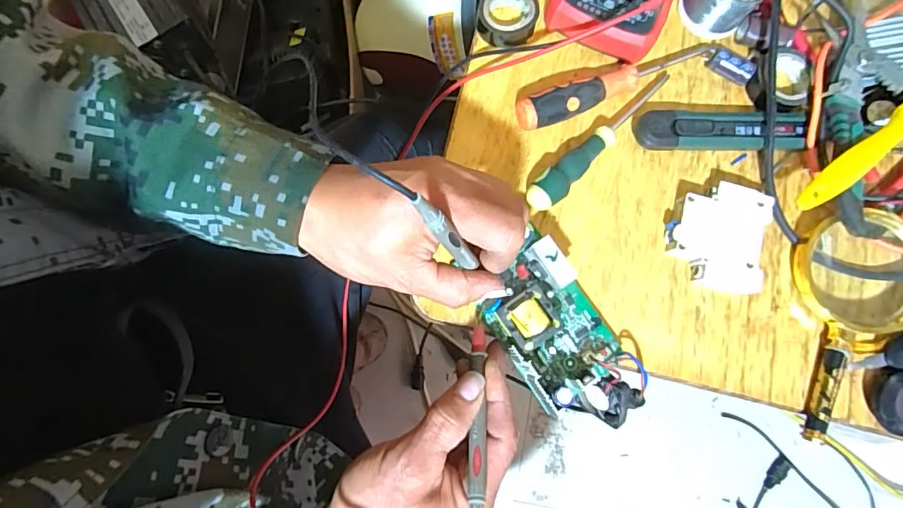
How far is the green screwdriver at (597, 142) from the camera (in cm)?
36.6
